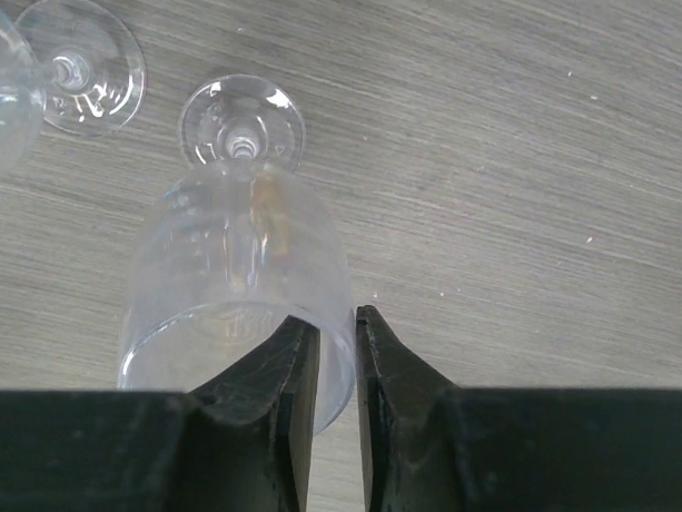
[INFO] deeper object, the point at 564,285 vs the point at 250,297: The point at 564,285
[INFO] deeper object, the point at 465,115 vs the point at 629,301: The point at 629,301
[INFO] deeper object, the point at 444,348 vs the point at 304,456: The point at 444,348
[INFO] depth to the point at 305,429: 10 cm
